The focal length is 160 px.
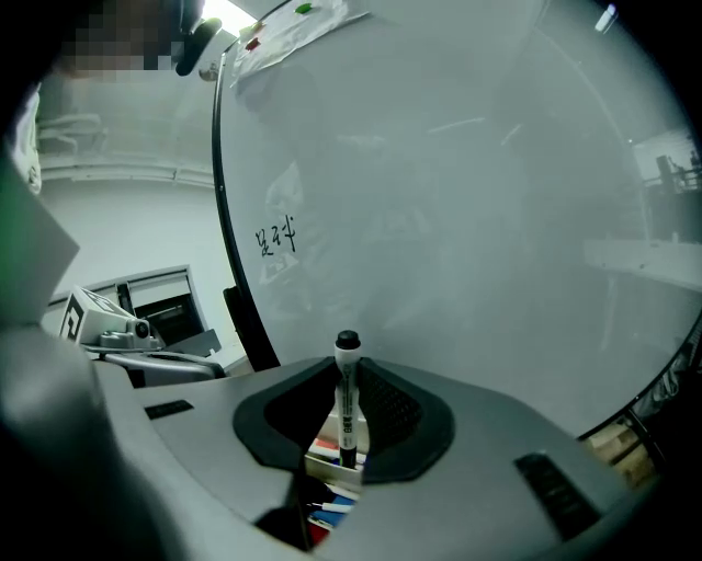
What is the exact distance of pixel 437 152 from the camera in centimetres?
7.9

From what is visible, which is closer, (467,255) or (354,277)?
(467,255)

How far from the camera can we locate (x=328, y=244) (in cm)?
11.6

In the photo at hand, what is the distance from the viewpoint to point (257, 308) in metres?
0.160

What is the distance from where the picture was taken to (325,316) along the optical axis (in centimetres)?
12.9

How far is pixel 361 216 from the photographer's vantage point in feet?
0.340

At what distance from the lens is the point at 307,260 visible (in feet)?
0.410

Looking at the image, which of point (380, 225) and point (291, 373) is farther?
point (380, 225)

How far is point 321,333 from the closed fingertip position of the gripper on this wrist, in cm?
3.2

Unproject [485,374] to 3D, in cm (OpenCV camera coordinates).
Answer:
(9.6, 6.9, 8.9)

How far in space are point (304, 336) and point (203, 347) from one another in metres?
1.954

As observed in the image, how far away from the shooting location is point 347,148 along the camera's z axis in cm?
9.8

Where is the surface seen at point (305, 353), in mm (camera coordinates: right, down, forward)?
(-42, 71, 145)

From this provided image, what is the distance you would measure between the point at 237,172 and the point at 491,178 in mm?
222

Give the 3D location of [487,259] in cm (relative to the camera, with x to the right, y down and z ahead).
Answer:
(8.0, -1.1, 8.0)

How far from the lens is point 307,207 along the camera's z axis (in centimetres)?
11.7

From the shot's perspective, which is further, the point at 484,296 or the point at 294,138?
the point at 294,138

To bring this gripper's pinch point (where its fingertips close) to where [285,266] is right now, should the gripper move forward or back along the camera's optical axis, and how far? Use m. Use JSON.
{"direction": "forward", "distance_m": 0.028}

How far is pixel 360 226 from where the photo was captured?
0.105 metres

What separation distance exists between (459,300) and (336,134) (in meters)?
0.141

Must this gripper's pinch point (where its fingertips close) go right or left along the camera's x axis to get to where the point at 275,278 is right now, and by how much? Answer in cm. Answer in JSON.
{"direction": "left", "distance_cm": 6.0}

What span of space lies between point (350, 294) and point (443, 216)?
0.078 m

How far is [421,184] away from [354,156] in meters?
0.049

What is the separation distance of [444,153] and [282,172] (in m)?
0.121

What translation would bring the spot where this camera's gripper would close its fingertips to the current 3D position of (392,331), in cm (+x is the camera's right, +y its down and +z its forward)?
(3.6, -1.6, 0.4)
